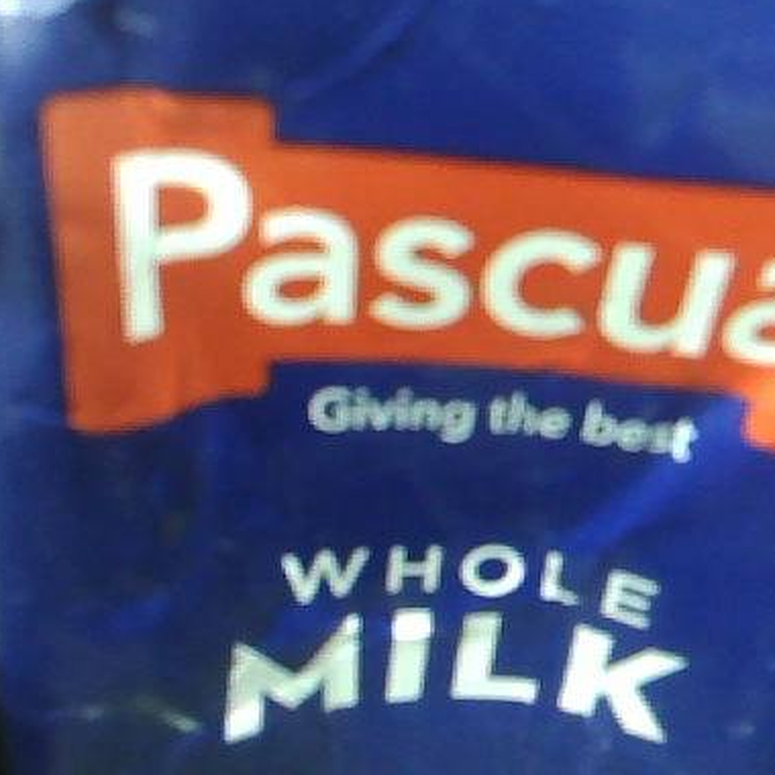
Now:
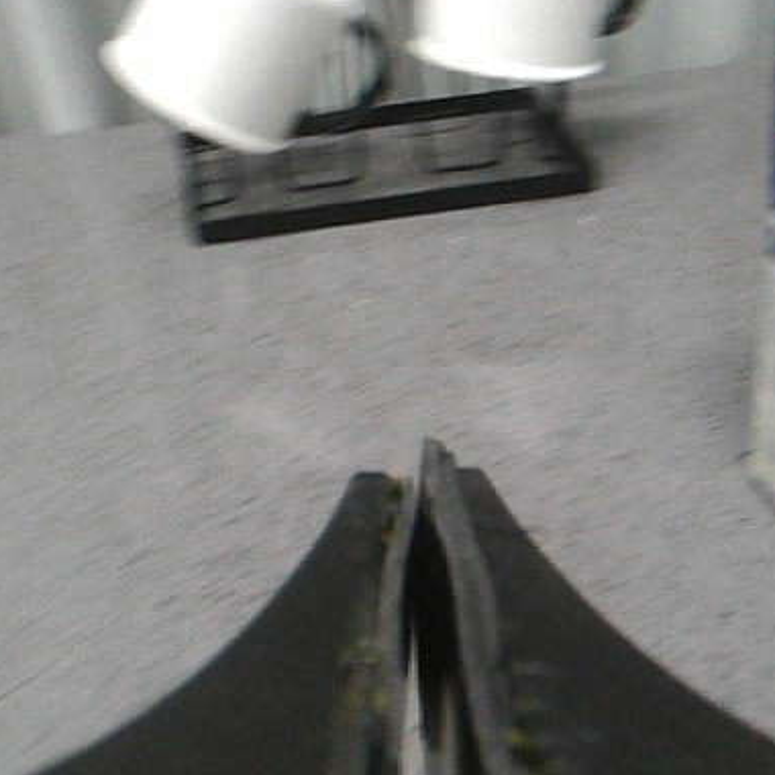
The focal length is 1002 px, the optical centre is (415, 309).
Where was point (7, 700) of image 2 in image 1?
out of view
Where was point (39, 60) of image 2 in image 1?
out of view
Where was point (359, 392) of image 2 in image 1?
out of view
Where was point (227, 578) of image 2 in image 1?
out of view
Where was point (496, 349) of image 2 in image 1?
out of view
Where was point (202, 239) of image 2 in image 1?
out of view
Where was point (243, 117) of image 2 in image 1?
out of view
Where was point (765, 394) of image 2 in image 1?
out of view
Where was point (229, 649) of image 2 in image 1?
on the gripper
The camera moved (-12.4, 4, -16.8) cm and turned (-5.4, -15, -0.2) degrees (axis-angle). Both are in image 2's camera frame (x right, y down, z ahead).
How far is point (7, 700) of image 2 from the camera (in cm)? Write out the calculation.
In image 1: out of view, so can't triangulate
Estimated depth ≈ 30.5 cm
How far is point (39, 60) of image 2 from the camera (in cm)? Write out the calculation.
In image 1: out of view, so can't triangulate
Estimated depth ≈ 65.3 cm
